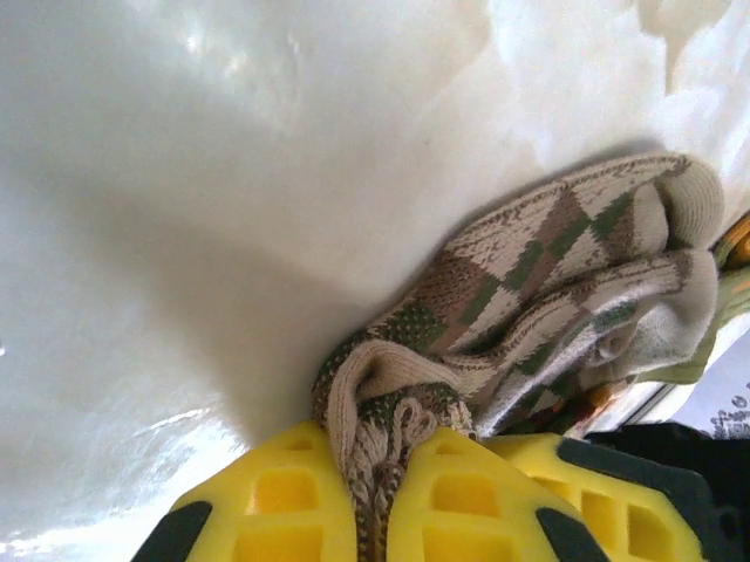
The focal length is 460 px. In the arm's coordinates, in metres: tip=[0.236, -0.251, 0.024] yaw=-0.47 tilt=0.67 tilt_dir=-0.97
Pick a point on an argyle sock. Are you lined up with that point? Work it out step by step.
Argyle sock: pixel (551, 258)
Going straight down, the gripper lands at: (335, 404)
Gap right in the image ≈ 0.054 m
Gap up in the image ≈ 0.022 m
Image right, in the arm's axes = (cos(yaw), sin(yaw)) = (cos(-0.47), sin(-0.47)) = (0.892, -0.453)
Image up, in the arm's axes = (-sin(yaw), cos(yaw)) = (0.453, 0.892)
Move = gap right * image right + gap up * image up = 0.054 * (0.892, -0.453) + 0.022 * (0.453, 0.892) = (0.058, -0.005) m
Goal = tip + move = (0.236, -0.251) + (0.058, -0.005) = (0.294, -0.256) m
Distance to move = sqrt(0.058^2 + (-0.005)^2) = 0.058 m
Lined up (within 0.02 m)? 0.058 >= 0.02, so no
